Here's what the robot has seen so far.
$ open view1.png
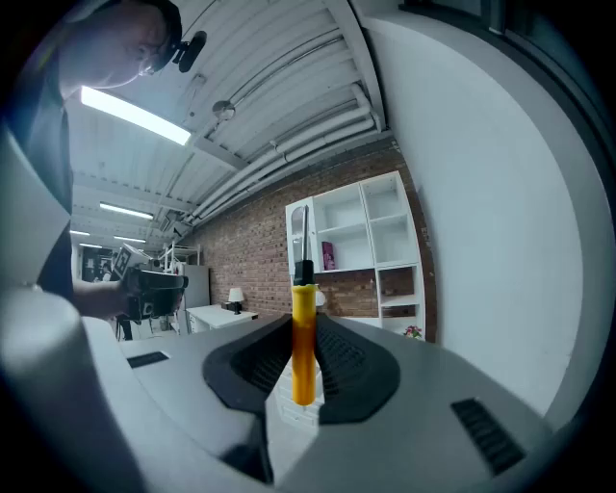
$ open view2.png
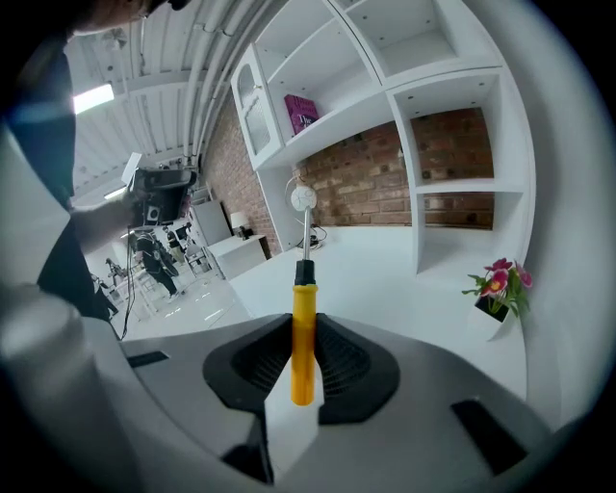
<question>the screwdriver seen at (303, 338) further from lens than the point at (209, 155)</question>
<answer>no</answer>
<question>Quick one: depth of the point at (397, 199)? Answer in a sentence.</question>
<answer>In camera coordinates, the point at (397, 199) has a depth of 60 cm.</answer>
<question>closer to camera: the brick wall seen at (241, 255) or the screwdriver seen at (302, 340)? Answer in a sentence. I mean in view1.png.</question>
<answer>In the depth comparison of the brick wall seen at (241, 255) and the screwdriver seen at (302, 340), the closer one is the screwdriver.</answer>
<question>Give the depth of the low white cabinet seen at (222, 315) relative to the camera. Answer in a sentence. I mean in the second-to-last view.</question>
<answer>The low white cabinet seen at (222, 315) is at a depth of 176 cm.</answer>
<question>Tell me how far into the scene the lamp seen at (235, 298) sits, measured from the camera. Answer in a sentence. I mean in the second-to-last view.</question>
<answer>The lamp seen at (235, 298) has a depth from the camera of 181 cm.</answer>
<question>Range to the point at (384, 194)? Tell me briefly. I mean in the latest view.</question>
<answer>The scene depth at the point at (384, 194) is 63 cm.</answer>
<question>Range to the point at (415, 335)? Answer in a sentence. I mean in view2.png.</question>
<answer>The camera sees the point at (415, 335) at a depth of 23 cm.</answer>
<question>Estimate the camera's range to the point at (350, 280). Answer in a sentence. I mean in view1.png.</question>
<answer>Judging by eye, the point at (350, 280) is 132 cm from the camera.</answer>
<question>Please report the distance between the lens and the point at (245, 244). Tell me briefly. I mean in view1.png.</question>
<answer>The point at (245, 244) sits 217 cm from the camera.</answer>
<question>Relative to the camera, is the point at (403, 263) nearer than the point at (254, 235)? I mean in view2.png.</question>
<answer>yes</answer>
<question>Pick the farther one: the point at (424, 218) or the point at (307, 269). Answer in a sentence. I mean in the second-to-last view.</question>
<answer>Of the point at (424, 218) and the point at (307, 269), the camera is farther from the point at (424, 218).</answer>
